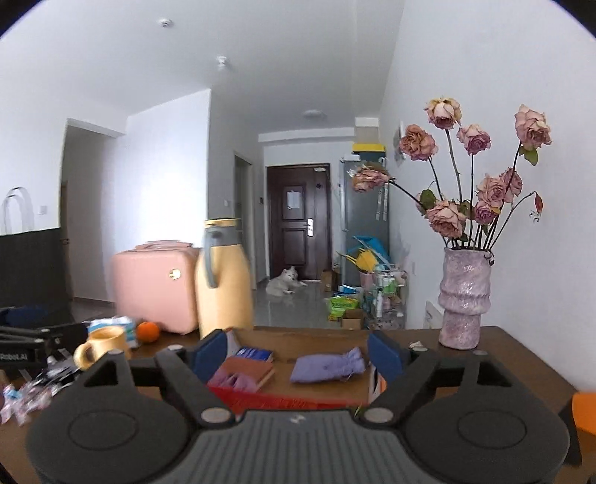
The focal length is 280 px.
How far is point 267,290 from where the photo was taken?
4314 millimetres

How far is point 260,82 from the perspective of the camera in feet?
8.605

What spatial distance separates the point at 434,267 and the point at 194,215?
2.465 meters

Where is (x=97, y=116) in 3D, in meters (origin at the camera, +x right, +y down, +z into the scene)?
(-2.459, -1.845, 2.335)

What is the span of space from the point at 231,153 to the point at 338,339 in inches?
137.38

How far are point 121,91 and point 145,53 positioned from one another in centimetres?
83.1

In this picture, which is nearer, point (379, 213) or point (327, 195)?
point (379, 213)

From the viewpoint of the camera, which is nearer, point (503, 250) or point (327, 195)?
point (503, 250)

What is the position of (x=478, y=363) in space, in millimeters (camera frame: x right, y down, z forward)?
(67, 36, 83)

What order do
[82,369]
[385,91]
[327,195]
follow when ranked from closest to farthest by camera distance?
[82,369]
[385,91]
[327,195]

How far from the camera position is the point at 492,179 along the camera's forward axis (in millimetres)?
423

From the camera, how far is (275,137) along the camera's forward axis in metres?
4.469

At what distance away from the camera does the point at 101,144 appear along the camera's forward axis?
297.4cm

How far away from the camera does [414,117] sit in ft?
5.205

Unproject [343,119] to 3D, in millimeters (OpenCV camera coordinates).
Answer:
(686, -2267, 3785)

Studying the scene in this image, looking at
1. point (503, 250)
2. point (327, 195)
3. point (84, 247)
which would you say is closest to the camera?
point (503, 250)

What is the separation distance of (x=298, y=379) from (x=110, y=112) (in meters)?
3.848

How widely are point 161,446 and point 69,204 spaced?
493.3 cm

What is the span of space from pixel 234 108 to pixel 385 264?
284.4cm

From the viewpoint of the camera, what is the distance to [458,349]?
1.878 ft

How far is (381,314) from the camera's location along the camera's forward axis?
217.8 centimetres

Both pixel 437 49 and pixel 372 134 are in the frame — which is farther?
pixel 372 134

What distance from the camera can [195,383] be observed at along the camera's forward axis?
2.95 inches
